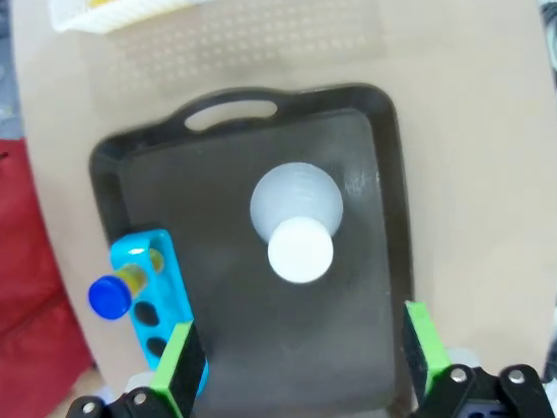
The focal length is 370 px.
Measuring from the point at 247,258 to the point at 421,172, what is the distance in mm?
190

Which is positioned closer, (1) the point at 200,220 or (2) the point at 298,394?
(1) the point at 200,220

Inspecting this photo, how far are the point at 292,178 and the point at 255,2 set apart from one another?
17.2cm

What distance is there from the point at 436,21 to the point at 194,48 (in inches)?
9.31

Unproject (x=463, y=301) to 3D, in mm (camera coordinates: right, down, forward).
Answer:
(207, 102, 369)

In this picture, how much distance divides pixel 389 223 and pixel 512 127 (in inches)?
6.79

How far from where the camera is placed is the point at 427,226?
351 millimetres

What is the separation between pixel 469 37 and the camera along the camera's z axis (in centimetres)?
30.7

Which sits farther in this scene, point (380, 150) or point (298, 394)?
point (298, 394)

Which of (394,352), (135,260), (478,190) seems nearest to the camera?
(135,260)

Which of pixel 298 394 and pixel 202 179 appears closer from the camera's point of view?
pixel 202 179

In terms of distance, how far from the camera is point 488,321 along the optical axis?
373 mm

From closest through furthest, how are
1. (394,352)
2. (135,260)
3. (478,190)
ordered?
(135,260)
(478,190)
(394,352)

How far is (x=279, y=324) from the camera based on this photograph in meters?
0.37

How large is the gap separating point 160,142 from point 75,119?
0.10 metres

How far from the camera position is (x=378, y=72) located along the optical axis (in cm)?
32.1

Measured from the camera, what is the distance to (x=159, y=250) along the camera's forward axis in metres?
0.33

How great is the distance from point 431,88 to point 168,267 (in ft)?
1.00

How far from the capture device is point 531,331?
37.6 centimetres

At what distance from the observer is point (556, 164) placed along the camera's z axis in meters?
0.33

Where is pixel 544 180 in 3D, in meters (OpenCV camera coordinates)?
(0.296, -0.034, 0.335)

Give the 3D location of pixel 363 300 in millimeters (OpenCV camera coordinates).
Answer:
(88, 94, 366)

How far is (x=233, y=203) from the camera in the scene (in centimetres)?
34.7
